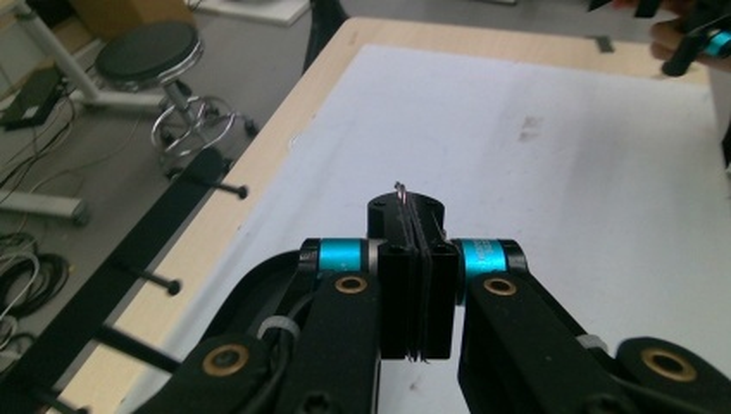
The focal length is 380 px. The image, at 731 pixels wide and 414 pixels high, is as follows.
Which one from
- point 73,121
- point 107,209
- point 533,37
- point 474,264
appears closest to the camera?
point 474,264

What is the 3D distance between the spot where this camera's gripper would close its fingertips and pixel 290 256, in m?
0.286

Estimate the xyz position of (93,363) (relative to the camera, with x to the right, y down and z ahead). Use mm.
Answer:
(-280, 161, 382)

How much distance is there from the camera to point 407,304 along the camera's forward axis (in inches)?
3.41

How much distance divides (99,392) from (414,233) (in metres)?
0.421

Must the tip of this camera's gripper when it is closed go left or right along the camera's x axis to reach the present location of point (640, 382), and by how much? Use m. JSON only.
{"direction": "right", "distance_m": 0.029}

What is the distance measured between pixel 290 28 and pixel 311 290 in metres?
2.169

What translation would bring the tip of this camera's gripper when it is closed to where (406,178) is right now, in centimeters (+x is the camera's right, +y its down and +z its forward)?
(4.0, -4.2, 34.8)

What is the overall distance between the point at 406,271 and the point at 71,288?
4.918 feet

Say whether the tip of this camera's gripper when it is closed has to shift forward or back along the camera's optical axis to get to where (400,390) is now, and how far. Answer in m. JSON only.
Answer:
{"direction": "forward", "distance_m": 0.209}

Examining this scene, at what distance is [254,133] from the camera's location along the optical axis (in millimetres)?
1506

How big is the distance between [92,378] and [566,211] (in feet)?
1.718

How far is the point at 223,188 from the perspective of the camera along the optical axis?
9.47 inches

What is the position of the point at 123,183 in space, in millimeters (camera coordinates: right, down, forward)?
(-957, -92, 1467)

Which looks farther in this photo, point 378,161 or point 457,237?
point 378,161

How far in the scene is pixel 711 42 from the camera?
13.07 inches

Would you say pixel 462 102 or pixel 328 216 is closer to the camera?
pixel 328 216

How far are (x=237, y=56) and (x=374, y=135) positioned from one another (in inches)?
65.45

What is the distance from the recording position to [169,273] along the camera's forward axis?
17.22 inches

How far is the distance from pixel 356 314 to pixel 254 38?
7.155 feet

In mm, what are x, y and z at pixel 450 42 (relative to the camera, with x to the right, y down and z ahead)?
(150, -290, 657)

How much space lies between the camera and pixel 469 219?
417mm

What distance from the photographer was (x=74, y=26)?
6.414ft

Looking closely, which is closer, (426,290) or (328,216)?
(426,290)

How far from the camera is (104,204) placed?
141.6 centimetres

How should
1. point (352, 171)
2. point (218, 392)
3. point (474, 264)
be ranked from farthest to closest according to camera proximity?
point (352, 171) → point (474, 264) → point (218, 392)

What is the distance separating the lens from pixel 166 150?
1.344 metres
